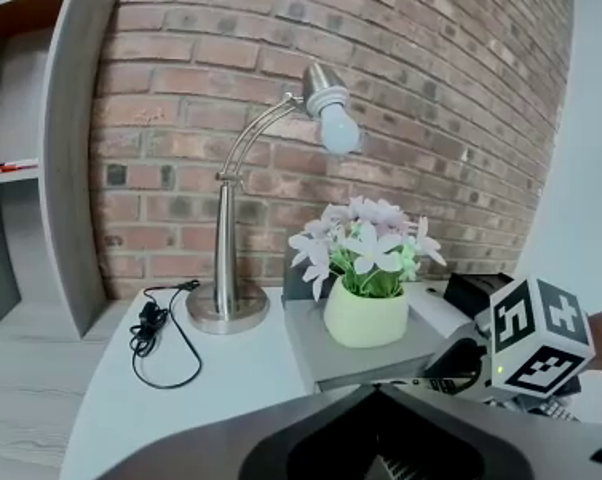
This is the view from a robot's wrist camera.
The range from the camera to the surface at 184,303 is 18.5 inches.
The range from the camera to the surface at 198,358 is 13.4 inches.
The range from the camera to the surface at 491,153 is 22.7 inches.
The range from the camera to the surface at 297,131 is 18.9 inches.
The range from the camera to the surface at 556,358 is 3.8 inches.
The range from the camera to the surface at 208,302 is 17.4 inches.
